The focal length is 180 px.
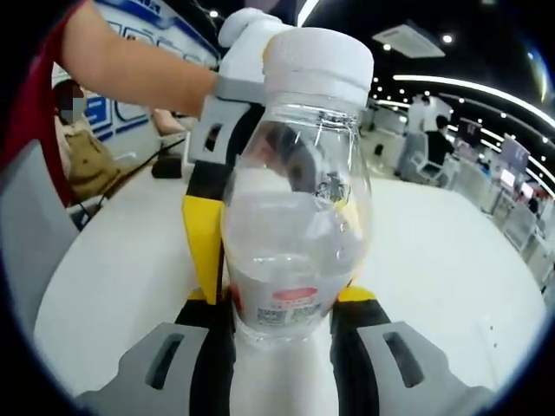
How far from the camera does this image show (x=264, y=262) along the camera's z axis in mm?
60

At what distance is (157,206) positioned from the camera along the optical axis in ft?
0.817

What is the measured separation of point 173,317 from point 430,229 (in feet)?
1.417

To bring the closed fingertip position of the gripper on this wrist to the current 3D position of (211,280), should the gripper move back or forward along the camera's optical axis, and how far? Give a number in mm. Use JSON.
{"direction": "back", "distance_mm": 55}

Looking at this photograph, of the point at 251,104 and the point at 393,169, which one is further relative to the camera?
the point at 393,169

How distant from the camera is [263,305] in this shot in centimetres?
7.0

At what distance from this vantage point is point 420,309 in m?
0.138

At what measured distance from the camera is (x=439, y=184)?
6.171 feet

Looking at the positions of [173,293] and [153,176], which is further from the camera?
[153,176]

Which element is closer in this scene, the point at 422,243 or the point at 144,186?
the point at 422,243

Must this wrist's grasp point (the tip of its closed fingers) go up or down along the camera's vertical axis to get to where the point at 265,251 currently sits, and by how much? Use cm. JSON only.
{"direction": "up", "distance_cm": 4.0}

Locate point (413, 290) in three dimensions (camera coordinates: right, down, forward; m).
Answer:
(0.160, 0.105, 0.163)

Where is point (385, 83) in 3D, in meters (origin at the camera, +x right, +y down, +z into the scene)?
(2.872, -3.337, 3.663)

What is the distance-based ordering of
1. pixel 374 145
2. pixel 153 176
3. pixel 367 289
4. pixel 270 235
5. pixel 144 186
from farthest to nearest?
pixel 374 145, pixel 153 176, pixel 144 186, pixel 367 289, pixel 270 235

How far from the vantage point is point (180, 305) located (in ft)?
0.427

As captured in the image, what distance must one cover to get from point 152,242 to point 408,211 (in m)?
0.460

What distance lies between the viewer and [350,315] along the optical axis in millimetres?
69

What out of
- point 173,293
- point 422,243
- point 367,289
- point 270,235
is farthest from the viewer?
point 422,243

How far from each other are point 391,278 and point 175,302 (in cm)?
23.6

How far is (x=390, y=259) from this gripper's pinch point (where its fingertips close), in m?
0.160

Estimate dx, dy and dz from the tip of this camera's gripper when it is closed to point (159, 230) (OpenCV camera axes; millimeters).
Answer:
(-174, -21, 79)

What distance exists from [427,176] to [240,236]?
2.855 meters

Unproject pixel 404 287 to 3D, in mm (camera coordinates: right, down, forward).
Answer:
(148, 100, 168)

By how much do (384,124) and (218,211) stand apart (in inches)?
210.65

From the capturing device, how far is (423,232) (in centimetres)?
26.9

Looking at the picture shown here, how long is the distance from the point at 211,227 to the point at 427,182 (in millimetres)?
2985

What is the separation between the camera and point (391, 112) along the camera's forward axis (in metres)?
3.830
